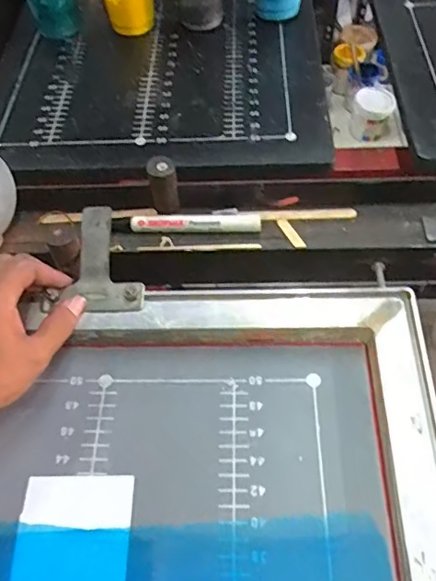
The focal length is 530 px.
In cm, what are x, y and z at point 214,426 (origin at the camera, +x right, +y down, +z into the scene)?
(-0.2, 9.8, 38.1)

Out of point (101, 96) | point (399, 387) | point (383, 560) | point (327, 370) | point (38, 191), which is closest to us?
point (383, 560)

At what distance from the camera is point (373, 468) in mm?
353

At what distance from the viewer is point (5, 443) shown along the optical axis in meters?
0.387

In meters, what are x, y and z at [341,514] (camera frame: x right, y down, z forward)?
(0.080, 0.144, 0.340)

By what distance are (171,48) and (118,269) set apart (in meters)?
0.368

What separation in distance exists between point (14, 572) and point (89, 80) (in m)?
0.538

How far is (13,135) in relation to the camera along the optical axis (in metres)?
0.604

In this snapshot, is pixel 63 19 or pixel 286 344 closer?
pixel 286 344

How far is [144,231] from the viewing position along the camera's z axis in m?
0.482

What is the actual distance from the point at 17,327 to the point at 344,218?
297mm

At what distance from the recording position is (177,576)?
329 mm

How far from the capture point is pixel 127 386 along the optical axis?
0.405 m

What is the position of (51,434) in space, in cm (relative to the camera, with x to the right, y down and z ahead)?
(-12.2, 10.5, 38.3)

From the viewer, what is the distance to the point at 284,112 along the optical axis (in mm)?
580

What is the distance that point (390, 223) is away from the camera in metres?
0.475

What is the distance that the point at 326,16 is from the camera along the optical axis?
70.69 inches

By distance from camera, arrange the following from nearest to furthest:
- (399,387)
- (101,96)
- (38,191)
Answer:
(399,387) → (38,191) → (101,96)

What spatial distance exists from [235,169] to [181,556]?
0.363 metres

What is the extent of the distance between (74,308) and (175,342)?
0.082 m

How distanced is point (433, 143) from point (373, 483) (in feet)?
1.159

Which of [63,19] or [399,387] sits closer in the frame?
[399,387]

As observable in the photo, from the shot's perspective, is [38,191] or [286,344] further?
[38,191]
